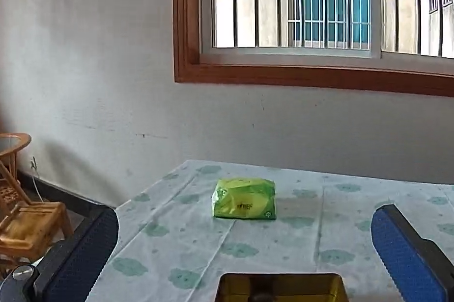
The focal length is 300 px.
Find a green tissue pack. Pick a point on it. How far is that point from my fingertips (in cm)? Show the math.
Where the fingertips would meet: pixel (244, 198), depth: about 13.1 cm
Green tissue pack: pixel (247, 199), depth: about 62.1 cm
Forward = object depth - fingertip depth = 62.1 - 13.1 = 49.0 cm
Right of the fingertips: about 0.7 cm
Down from the fingertips: about 13.2 cm
Straight-line distance = sqrt(forward^2 + right^2 + down^2) = sqrt(49.0^2 + 0.7^2 + 13.2^2) = 50.8 cm
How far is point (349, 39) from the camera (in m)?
1.158
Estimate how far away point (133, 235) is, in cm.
55.0
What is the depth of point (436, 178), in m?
0.925
